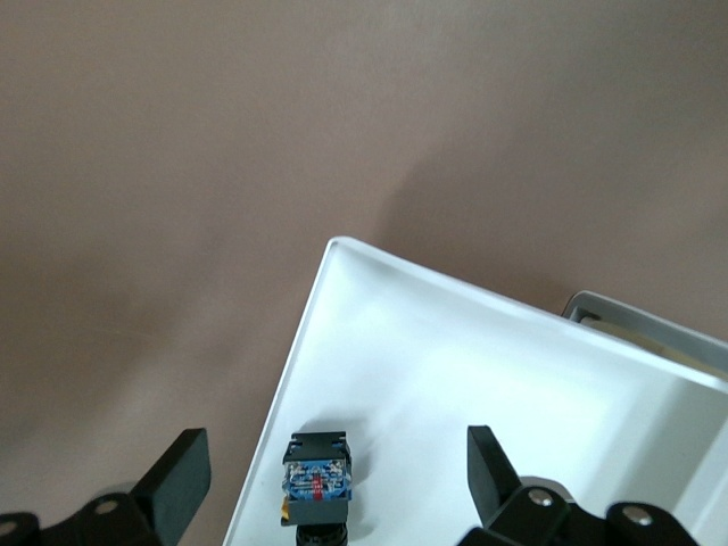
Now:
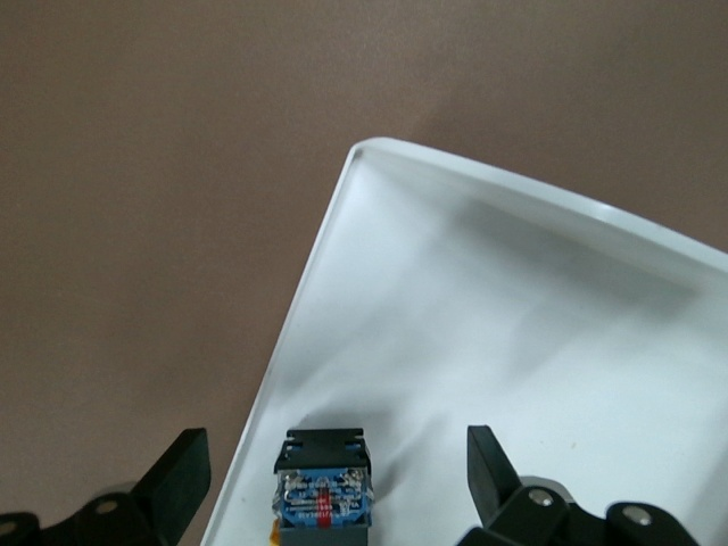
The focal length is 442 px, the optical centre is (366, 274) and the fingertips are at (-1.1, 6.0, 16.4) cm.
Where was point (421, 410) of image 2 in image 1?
[387, 417]
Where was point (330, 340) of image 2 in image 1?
[321, 371]
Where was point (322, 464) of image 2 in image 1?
[315, 457]
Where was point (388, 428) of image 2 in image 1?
[364, 430]
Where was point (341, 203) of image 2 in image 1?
[325, 275]
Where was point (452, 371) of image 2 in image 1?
[408, 389]
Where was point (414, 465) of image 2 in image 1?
[383, 456]
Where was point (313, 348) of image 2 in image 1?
[308, 377]
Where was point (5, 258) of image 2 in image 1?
[74, 304]
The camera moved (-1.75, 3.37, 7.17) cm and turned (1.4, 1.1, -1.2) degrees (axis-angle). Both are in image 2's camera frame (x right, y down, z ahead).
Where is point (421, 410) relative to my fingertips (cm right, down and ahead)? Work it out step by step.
Match in image 1: (387, 417)
Lens distortion: small
Corrected for the turn = (387, 417) rotated by (-1.4, -1.1, 1.2) degrees = (376, 429)
Disparity in x = 376 - 421 = -45 px
Pixels from centre = 376 - 366 = 10 px
Depth = (focal length * move right - pixels from centre * move ahead) / disparity = (442 * (-1.75) - 10 * 7.17) / (-45) = (-773.5 - 71.7) / (-45) = -845.2 / (-45) = 18.8 cm
Right of the camera = (x - centre x) * depth / focal length = (421 - 366) * 18.8 / 442 = 2.3 cm
Down from the camera = (y - centre y) * depth / focal length = (410 - 274) * 18.8 / 442 = 5.8 cm
From the fingertips = (right, down, depth) - fingertips = (2.3, 5.8, 18.8) - (-1.1, 6.0, 16.4) = (3.4, -0.2, 2.4) cm
Is that point where the fingertips would close? no
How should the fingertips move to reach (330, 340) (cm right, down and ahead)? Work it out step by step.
Match in image 1: (321, 371)
Lens distortion: small
Corrected for the turn = (321, 371) rotated by (-1.4, -1.1, 1.2) degrees = (310, 382)
Disparity in y = 382 - 340 = 42 px
Pixels from centre = 382 - 274 = 108 px
Depth = (focal length * move down - pixels from centre * move ahead) / disparity = (442 * 3.37 - 108 * 7.17) / 42 = (1489.54 - 774.36) / 42 = 715.18 / 42 = 17.0 cm
Right of the camera = (x - centre x) * depth / focal length = (330 - 366) * 17.0 / 442 = -1.4 cm
Down from the camera = (y - centre y) * depth / focal length = (340 - 274) * 17.0 / 442 = 2.5 cm
From the fingertips = (right, down, depth) - fingertips = (-1.4, 2.5, 17.0) - (-1.1, 6.0, 16.4) = (-0.3, -3.5, 0.6) cm
Is that point where the fingertips would close? no
